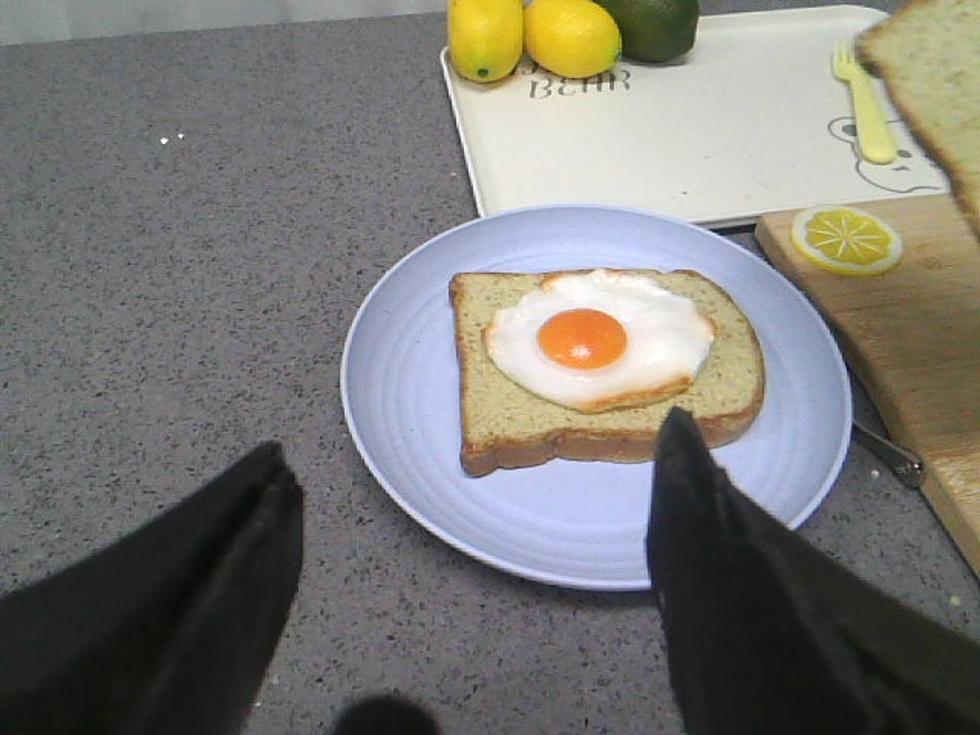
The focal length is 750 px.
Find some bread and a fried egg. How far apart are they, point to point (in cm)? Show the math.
Bread: at (512, 427), depth ≈ 32.2 cm
Fried egg: at (597, 340), depth ≈ 33.9 cm
Difference across the image ≈ 5.4 cm
Depth difference = 33.9 - 32.2 = 1.7 cm
Straight-line distance = √(difference across the image² + depth difference²) = √(5.4² + 1.7²) = 5.7 cm
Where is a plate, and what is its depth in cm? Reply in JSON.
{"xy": [562, 521], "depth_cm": 31.3}
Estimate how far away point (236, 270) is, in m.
0.434
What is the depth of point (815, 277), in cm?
39.5
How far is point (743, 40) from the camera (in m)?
0.621
